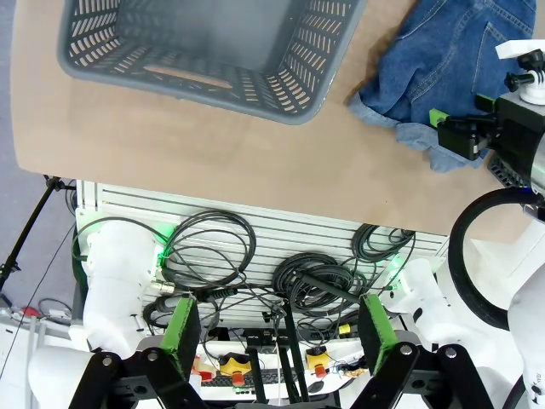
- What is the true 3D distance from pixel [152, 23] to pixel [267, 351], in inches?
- 37.0in.
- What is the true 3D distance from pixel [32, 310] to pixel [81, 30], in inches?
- 99.7in.
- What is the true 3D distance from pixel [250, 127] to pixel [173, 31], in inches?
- 6.1in.
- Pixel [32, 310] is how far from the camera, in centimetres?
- 179.0cm.
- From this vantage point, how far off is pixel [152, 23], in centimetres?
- 27.8cm.
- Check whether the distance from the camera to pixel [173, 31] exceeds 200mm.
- Yep.
